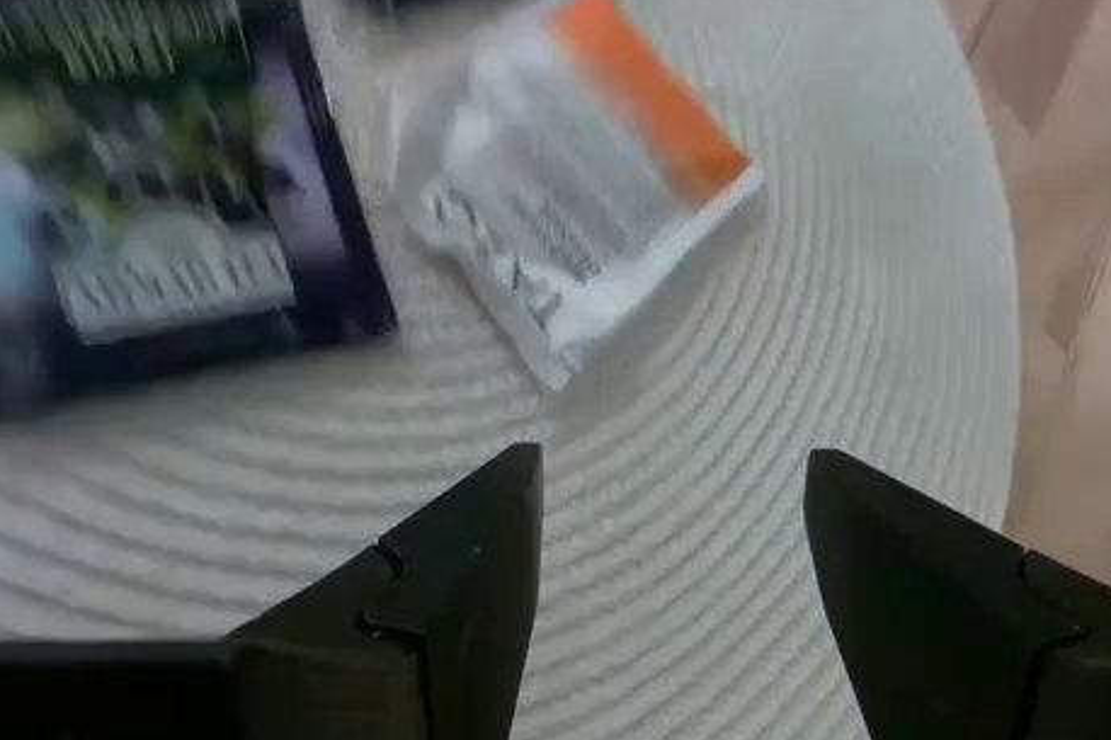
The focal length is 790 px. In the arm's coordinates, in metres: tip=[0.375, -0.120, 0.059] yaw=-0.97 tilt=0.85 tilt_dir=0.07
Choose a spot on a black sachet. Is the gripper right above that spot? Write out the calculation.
Black sachet: at (117, 178)
Going straight down, the gripper lands at: (543, 530)
Gap right in the picture: about -0.080 m
Gap up in the picture: about 0.053 m
Picture right, in the arm's axes = (cos(yaw), sin(yaw)) = (cos(-0.97), sin(-0.97)) = (0.565, -0.825)
Picture up, in the arm's axes = (-sin(yaw), cos(yaw)) = (0.825, 0.565)
Move = gap right * picture right + gap up * picture up = -0.080 * (0.565, -0.825) + 0.053 * (0.825, 0.565) = (-0.001, 0.096) m
Goal = tip + move = (0.375, -0.120) + (-0.001, 0.096) = (0.374, -0.024) m
Length of the move = sqrt((-0.001)^2 + 0.096^2) = 0.096 m
Lined up (within 0.02 m)? 0.096 >= 0.02, so no
